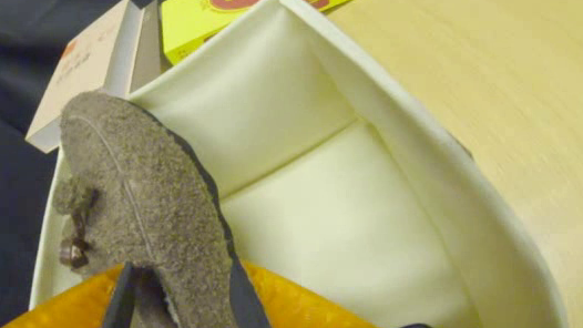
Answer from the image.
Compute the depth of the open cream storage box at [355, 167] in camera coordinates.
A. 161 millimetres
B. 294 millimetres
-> B. 294 millimetres
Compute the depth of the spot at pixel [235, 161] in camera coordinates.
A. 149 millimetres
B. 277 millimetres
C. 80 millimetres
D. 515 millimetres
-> B. 277 millimetres
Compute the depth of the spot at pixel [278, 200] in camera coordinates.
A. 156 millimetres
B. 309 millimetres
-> B. 309 millimetres
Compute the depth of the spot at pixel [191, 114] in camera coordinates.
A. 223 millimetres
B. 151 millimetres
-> A. 223 millimetres
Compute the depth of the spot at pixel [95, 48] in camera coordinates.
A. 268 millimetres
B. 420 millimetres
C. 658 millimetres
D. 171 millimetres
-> B. 420 millimetres
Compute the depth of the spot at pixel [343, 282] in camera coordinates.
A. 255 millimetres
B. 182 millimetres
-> A. 255 millimetres
